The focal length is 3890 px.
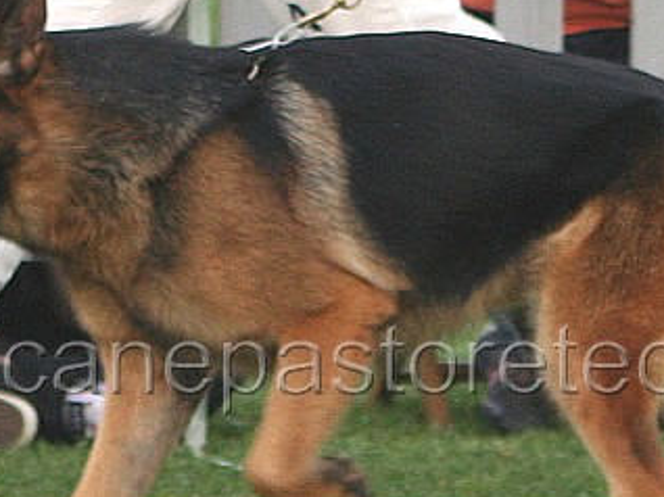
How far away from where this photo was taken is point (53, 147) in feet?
21.4

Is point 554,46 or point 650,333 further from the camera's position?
point 554,46

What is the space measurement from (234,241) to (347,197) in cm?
25

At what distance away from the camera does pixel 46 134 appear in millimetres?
6523

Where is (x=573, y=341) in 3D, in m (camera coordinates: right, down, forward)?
(0.41, 0.16, 6.61)

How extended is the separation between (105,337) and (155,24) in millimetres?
1011

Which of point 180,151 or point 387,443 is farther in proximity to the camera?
point 387,443

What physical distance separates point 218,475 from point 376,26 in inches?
50.4

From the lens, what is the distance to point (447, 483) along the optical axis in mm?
8195

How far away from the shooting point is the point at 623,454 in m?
6.60

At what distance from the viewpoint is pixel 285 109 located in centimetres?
670

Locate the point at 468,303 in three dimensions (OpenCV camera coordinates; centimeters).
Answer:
(24, 10, 686)

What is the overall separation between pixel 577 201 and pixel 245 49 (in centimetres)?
77

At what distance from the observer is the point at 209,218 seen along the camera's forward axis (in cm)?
651

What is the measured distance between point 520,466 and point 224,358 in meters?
1.90

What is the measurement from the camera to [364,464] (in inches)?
336

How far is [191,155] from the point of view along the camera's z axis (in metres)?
6.58

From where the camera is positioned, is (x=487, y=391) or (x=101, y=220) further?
(x=487, y=391)

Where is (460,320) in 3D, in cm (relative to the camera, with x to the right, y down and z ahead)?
(23, 13, 694)

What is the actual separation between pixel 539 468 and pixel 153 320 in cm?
205

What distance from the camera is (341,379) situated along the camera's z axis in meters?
6.55
